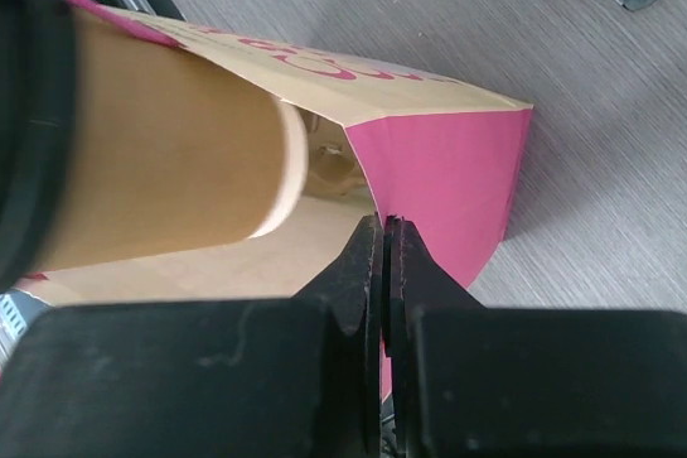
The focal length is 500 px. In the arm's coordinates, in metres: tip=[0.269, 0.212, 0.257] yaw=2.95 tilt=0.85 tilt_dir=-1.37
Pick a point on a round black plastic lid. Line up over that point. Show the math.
Round black plastic lid: at (35, 30)
Spot straight below the gripper: (477, 186)
Gap right in the image ≈ -0.057 m
Gap up in the image ≈ 0.051 m
Image right, in the arm's axes = (cos(yaw), sin(yaw)) = (cos(2.95), sin(2.95)) = (-0.982, 0.190)
Image up, in the arm's axes = (-sin(yaw), cos(yaw)) = (-0.190, -0.982)
Move = gap right × image right + gap up × image up = -0.057 × (-0.982, 0.190) + 0.051 × (-0.190, -0.982) = (0.046, -0.061) m
Goal = tip + move = (0.269, 0.212) + (0.046, -0.061) = (0.315, 0.151) m
Length of the move = √(0.046² + (-0.061)²) = 0.076 m
Lined up before moving (within 0.02 m)? 0.076 ≥ 0.02, so no
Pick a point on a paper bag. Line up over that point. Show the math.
Paper bag: at (419, 145)
Spot straight below the gripper: (477, 186)
Gap right in the image ≈ -0.002 m
Gap up in the image ≈ 0.024 m
Image right, in the arm's axes = (cos(yaw), sin(yaw)) = (cos(2.95), sin(2.95)) = (-0.982, 0.190)
Image up, in the arm's axes = (-sin(yaw), cos(yaw)) = (-0.190, -0.982)
Move = gap right × image right + gap up × image up = -0.002 × (-0.982, 0.190) + 0.024 × (-0.190, -0.982) = (-0.003, -0.024) m
Goal = tip + move = (0.269, 0.212) + (-0.003, -0.024) = (0.266, 0.188) m
Length of the move = √((-0.003)² + (-0.024)²) = 0.024 m
Lined up before moving (within 0.02 m)? 0.024 ≥ 0.02, so no
